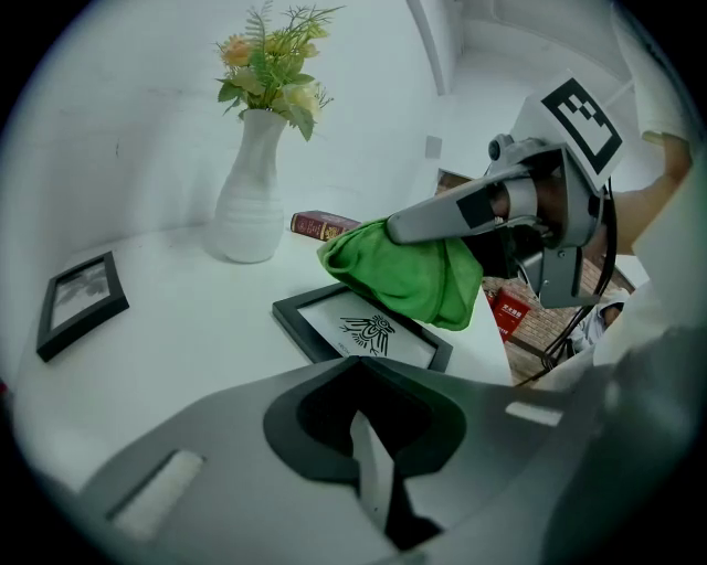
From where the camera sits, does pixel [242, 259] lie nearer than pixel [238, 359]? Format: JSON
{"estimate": false}
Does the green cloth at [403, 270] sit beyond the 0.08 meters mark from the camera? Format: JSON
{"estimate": true}
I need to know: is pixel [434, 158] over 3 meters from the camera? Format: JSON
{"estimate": false}
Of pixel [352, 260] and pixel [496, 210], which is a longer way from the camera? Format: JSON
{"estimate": "pixel [352, 260]"}
